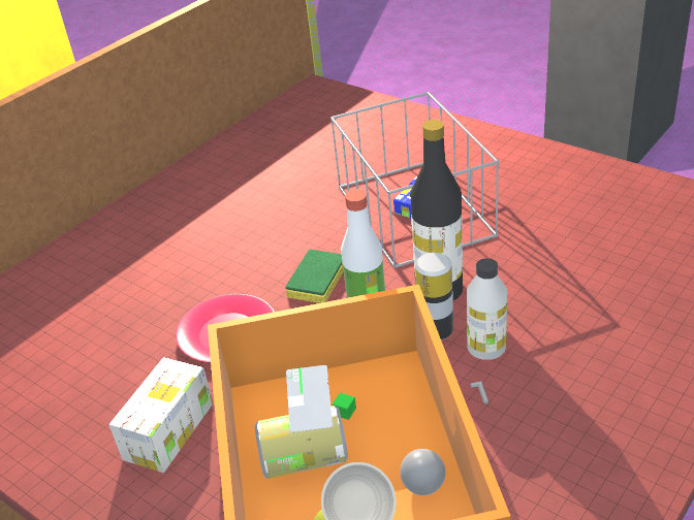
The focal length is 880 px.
What's the z-distance of the can @ (298, 446) from the camera? Answer in cm.
111 centimetres.
Taking depth into account, what's the distance between the bowl @ (358, 494) and the card @ (309, 398)? Answer in cm.
16 centimetres.
Where along the depth axis is the surface at (294, 153), counting from the camera? Answer in cm.
180 centimetres.
how far away is the can @ (298, 446) from the bottle @ (486, 312)
Answer in cm.
32 centimetres.
How much distance lies between the surface at (294, 153) and the surface at (176, 389), point to point? Answer in cm.
73 centimetres.
What's the range from the camera to the bowl @ (358, 494)? Answer in cm.
102 centimetres.
